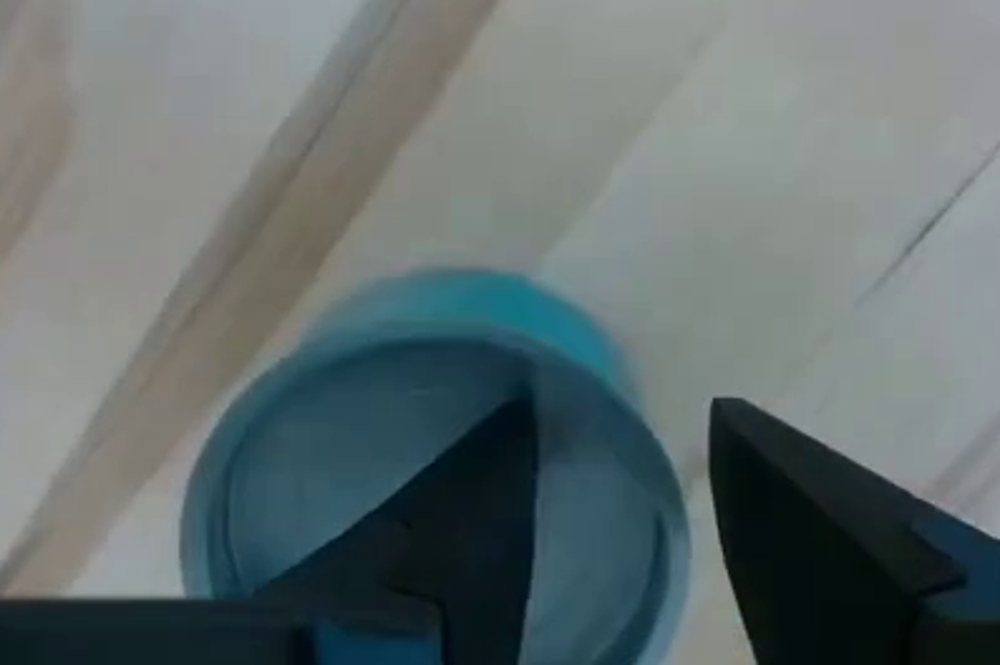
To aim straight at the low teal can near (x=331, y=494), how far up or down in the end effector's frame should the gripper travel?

0.014 m down

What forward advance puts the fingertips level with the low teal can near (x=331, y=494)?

Around 0.007 m

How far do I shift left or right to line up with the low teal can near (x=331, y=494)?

0.041 m left

